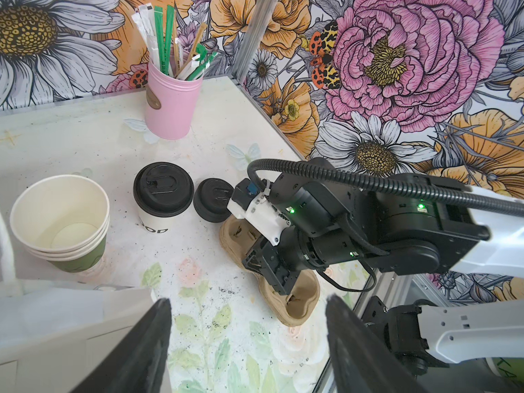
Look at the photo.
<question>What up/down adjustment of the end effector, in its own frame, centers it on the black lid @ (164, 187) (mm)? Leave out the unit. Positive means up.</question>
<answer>-76</answer>
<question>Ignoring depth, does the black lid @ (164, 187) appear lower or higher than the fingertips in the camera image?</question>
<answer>higher</answer>
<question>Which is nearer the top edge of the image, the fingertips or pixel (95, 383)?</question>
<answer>the fingertips</answer>
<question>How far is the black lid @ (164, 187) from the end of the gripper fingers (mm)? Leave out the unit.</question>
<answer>286</answer>
